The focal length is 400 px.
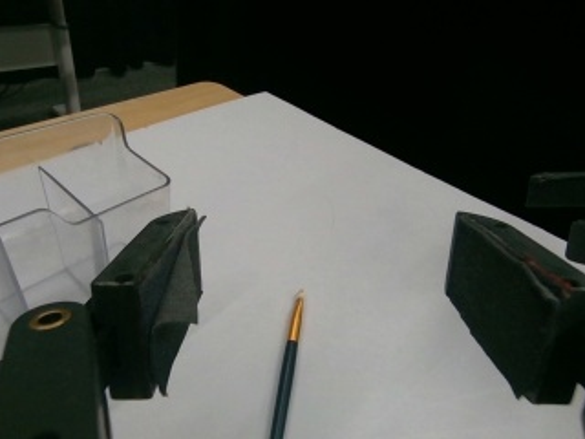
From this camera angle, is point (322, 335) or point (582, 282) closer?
point (582, 282)

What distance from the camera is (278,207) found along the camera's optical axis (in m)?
0.354

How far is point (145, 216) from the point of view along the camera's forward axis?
207 millimetres

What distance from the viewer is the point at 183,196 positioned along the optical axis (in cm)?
34.0

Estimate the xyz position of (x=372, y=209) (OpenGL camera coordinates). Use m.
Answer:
(0.076, 0.010, -0.380)

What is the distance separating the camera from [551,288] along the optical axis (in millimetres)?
68

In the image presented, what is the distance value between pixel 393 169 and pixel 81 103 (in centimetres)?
180.8

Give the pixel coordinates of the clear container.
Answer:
(17, 238)

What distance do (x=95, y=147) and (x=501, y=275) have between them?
0.221 metres

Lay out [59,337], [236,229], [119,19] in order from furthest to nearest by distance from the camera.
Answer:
[119,19] > [236,229] > [59,337]

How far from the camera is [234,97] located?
55.5 centimetres

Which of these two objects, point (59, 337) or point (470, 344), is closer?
point (59, 337)

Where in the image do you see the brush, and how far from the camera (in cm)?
(286,372), 23.1 cm

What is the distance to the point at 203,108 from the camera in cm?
47.0

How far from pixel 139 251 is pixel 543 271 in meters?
0.075

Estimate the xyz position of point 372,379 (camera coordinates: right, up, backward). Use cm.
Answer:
(4.8, -9.8, -24.3)

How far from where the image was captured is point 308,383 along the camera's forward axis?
0.764ft

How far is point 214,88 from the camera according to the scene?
56.9cm

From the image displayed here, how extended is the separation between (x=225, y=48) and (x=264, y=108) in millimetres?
792
